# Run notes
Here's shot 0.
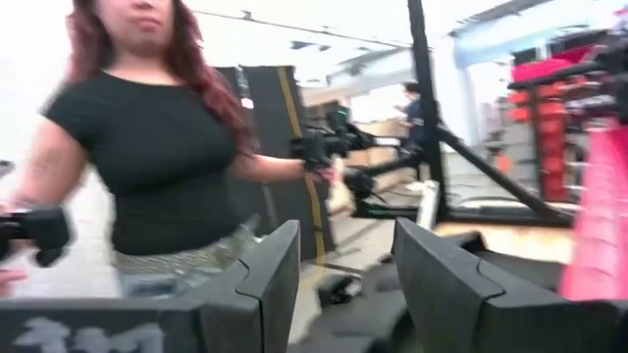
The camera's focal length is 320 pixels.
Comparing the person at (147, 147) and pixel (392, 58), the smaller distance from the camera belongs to the person at (147, 147).
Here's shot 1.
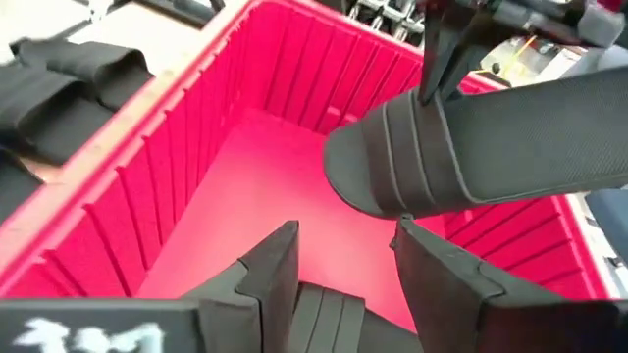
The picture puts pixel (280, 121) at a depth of 0.57 m.
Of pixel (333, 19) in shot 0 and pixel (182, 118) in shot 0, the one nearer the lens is pixel (182, 118) in shot 0.
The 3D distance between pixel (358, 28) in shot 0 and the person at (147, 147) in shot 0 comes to 4.31 m.
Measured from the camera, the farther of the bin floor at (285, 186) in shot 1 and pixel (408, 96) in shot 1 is the bin floor at (285, 186) in shot 1.
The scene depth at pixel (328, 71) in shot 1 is 0.49 m.
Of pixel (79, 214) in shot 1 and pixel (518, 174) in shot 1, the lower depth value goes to pixel (79, 214) in shot 1.
